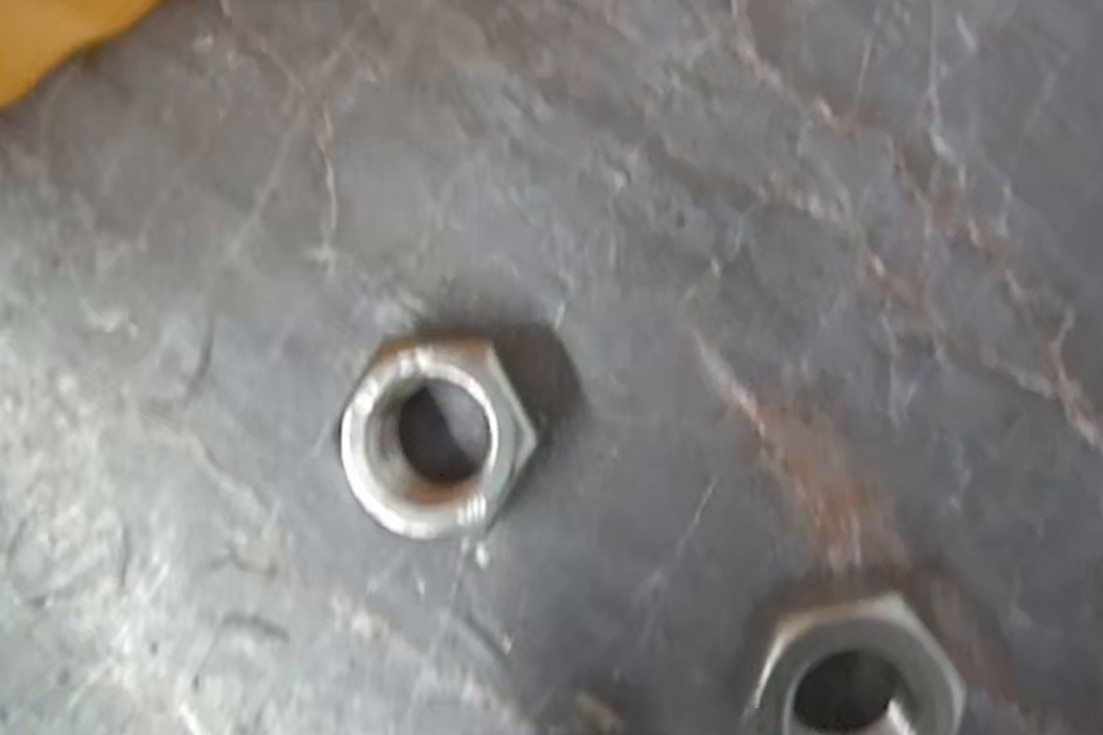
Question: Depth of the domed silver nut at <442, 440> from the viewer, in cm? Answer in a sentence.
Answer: The distance between the lens and the domed silver nut at <442, 440> is 12.0 cm.

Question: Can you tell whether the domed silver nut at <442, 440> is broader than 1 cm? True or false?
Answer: True

